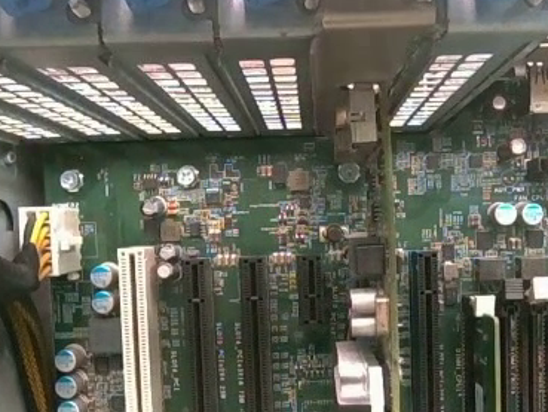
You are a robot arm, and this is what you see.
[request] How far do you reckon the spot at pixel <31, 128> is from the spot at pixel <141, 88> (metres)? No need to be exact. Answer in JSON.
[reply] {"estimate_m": 0.06}
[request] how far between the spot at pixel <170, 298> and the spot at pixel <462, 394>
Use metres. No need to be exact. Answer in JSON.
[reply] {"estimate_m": 0.11}
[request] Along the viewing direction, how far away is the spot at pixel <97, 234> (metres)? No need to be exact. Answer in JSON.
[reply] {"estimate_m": 0.22}
